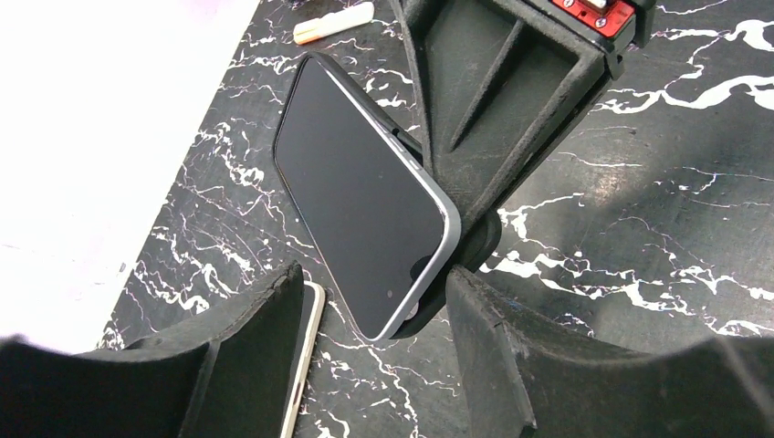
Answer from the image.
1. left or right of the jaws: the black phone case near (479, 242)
right
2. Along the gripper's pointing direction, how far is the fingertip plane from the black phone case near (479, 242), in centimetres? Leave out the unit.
0.6
